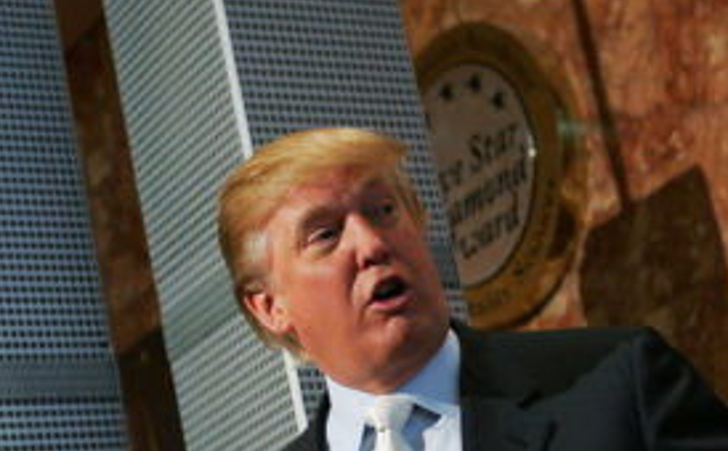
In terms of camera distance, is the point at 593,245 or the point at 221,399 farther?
the point at 593,245

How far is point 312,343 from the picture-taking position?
2484 millimetres

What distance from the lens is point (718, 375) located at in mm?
4498

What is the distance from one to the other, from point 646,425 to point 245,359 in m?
1.69

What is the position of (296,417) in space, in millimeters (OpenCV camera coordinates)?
(-112, 318, 3670)

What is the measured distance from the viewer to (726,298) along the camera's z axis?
448 cm

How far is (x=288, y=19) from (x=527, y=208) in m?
1.23

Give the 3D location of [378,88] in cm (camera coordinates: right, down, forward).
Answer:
(3, -25, 406)

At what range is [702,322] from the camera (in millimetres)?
4541

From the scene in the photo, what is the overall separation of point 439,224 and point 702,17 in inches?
40.8

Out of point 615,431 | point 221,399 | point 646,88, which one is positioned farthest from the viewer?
point 646,88

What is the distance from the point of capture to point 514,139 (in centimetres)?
513

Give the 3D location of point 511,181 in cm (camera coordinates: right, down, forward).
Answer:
(34, -10, 514)

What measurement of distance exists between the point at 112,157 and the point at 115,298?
463 mm

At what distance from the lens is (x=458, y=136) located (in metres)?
5.33

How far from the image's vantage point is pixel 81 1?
732cm

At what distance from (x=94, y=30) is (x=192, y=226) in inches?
141

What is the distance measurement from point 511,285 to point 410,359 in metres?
2.74

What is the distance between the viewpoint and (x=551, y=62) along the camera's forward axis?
5035 mm

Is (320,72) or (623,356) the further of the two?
(320,72)

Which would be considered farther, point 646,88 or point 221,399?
point 646,88

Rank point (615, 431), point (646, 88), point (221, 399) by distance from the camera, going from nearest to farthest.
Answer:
point (615, 431)
point (221, 399)
point (646, 88)

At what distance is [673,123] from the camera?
465 cm
